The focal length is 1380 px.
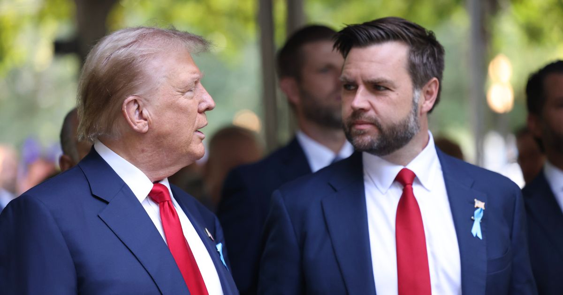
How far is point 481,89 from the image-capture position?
12719 millimetres

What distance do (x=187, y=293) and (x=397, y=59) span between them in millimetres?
1632

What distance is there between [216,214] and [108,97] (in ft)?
10.6

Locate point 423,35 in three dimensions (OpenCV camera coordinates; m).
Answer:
(0.60, -0.48, 5.87)

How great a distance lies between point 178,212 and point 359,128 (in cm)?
86

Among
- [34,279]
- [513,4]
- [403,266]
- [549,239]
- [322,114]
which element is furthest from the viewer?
[513,4]

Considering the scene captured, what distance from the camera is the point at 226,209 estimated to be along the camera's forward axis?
287 inches

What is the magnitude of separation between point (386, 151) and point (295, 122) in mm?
7467

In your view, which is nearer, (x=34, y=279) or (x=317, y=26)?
(x=34, y=279)

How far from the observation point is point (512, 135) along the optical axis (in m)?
12.6

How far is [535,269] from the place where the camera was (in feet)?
19.7

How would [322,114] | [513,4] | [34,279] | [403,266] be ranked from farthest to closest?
[513,4], [322,114], [403,266], [34,279]

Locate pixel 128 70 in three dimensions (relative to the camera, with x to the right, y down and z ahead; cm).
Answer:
(-51, -26, 464)

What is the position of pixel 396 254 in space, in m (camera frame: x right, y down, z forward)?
(0.44, 0.41, 5.26)

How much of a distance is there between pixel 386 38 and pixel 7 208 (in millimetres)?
2037

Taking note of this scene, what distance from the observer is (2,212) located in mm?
4133

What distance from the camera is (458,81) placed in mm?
12641

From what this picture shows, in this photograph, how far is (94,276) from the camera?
4.12 metres

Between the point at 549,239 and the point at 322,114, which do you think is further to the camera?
the point at 322,114

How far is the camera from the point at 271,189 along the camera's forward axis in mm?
7160

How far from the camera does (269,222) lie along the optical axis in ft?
19.0

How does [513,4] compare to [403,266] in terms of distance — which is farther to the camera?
[513,4]

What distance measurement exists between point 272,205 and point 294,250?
0.35 meters
